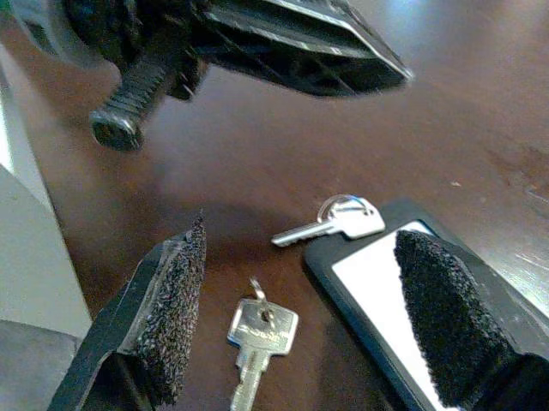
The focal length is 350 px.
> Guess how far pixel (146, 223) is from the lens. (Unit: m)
0.193 m
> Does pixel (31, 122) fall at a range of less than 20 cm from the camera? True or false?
false
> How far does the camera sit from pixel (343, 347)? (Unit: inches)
5.5 in
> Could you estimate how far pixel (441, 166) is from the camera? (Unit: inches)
7.5 in
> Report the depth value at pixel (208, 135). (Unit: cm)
23.1 cm
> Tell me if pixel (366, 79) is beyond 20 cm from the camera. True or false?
false
